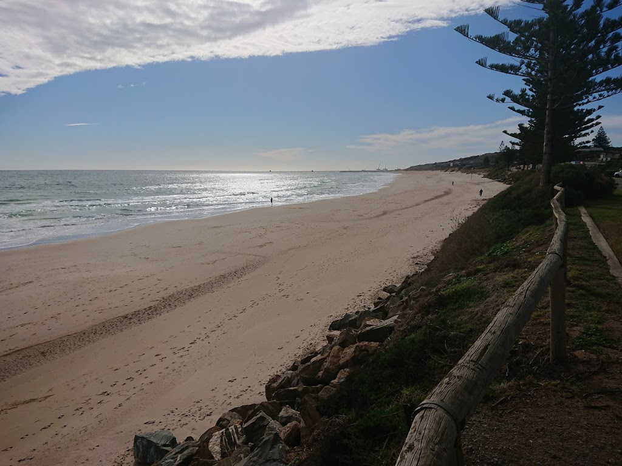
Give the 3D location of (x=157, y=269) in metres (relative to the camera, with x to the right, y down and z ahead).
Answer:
(-5.21, 1.25, 13.12)

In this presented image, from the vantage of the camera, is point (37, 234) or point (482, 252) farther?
point (37, 234)

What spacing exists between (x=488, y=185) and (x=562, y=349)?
45.9m

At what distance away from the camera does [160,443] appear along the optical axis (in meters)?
4.54

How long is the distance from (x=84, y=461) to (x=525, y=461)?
16.6 ft

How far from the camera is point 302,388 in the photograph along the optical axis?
4887 millimetres

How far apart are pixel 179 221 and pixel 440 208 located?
56.5 ft

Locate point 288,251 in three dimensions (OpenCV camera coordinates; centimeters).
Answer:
(-87, 73, 1525)

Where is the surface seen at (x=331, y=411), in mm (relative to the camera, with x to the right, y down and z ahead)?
(204, 1797, 3885)

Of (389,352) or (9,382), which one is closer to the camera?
(389,352)

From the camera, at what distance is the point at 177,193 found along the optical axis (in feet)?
169

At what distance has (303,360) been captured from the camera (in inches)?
245

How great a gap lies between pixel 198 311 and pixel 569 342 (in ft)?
25.4

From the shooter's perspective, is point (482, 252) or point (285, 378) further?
point (482, 252)

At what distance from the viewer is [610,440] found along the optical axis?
263 cm

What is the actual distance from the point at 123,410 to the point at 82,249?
12.4m

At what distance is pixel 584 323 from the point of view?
13.9ft

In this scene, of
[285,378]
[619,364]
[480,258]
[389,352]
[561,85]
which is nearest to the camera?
[619,364]

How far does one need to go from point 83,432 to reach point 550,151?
15.4m

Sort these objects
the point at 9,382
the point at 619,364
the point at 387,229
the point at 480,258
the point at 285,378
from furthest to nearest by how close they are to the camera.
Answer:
the point at 387,229, the point at 480,258, the point at 9,382, the point at 285,378, the point at 619,364

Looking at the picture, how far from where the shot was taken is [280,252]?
49.9 feet

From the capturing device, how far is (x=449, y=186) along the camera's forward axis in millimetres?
49688

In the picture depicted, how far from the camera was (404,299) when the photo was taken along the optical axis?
7164 millimetres
